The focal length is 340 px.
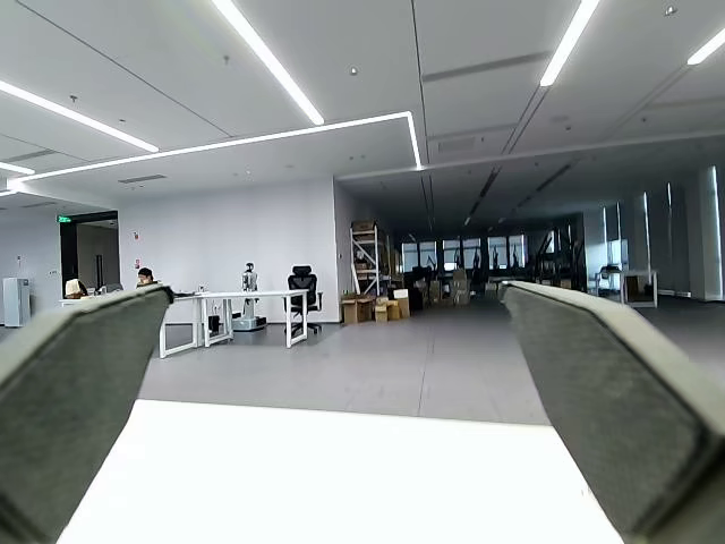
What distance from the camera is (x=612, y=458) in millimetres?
61

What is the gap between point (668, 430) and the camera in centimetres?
4.9

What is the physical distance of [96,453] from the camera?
0.209 feet

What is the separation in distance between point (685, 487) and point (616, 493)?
16mm

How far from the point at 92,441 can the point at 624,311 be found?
3.90 inches

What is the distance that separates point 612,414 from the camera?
0.193 feet

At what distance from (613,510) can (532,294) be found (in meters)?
0.044

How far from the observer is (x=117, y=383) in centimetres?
7.1

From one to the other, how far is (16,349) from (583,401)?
0.316 ft

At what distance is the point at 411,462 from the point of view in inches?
14.46

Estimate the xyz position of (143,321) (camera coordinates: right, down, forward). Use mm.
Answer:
(-51, 8, 80)

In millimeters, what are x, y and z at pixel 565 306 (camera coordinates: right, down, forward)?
(42, 4, 70)

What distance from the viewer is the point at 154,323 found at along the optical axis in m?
0.086

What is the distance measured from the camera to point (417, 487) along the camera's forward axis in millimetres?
327

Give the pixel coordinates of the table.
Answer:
[329,465]
